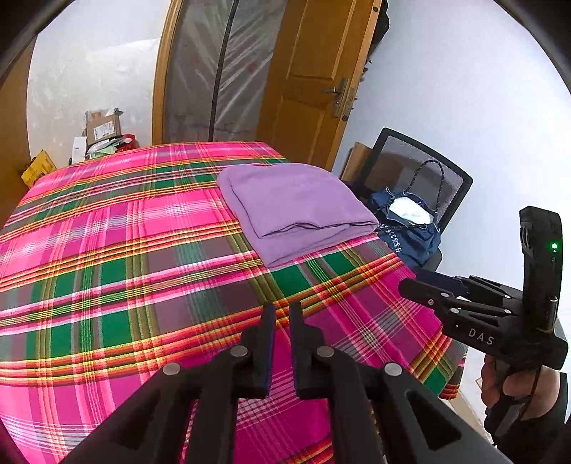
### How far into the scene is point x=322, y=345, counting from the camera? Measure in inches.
about 3.3 inches

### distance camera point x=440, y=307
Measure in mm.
about 134 millimetres

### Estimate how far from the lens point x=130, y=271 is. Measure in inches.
about 8.1 inches

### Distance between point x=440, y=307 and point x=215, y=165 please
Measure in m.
about 0.480 metres

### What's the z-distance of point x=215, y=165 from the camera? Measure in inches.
about 17.6 inches

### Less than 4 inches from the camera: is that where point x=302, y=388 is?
yes

